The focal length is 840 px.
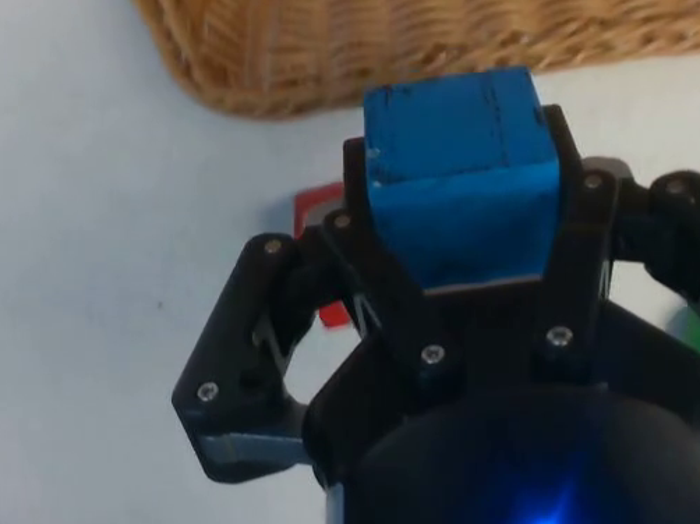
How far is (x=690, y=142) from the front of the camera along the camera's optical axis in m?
0.405

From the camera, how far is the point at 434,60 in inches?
12.23

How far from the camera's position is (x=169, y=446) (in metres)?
0.544

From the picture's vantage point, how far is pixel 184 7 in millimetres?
297

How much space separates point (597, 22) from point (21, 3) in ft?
0.746

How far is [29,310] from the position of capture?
46.3cm

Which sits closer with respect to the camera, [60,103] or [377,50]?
[377,50]

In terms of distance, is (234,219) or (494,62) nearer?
(494,62)

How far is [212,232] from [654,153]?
0.721 ft

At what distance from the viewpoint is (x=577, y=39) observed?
0.304 m

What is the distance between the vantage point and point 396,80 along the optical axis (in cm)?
31.1

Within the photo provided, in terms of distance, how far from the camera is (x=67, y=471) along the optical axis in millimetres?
558

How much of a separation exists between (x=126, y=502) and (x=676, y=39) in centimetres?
45.9

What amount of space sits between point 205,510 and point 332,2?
39.1 cm

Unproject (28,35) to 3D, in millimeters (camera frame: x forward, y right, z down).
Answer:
(360, -134, -95)

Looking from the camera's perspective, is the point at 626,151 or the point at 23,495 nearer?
the point at 626,151

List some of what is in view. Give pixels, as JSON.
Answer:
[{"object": "blue cube", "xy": [460, 173]}]

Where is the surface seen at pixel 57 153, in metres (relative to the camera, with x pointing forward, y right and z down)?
(0.398, -0.136, -0.050)
